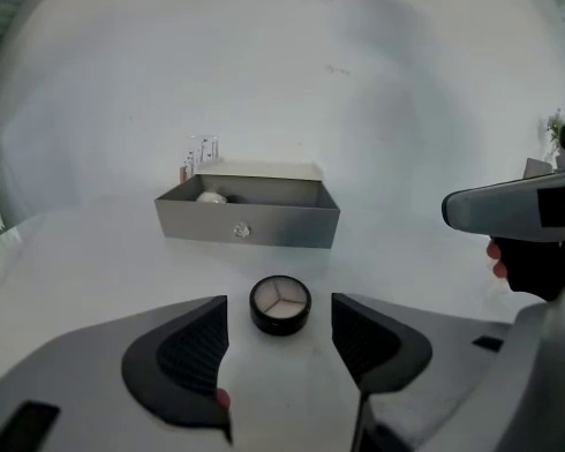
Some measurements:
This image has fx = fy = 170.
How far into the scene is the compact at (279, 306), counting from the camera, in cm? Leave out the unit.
12.6
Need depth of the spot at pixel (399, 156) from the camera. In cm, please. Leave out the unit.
38.4
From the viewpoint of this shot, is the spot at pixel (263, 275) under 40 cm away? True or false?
true
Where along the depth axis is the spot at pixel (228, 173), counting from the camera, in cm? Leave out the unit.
30.2
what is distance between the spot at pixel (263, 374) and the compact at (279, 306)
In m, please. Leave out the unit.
0.051
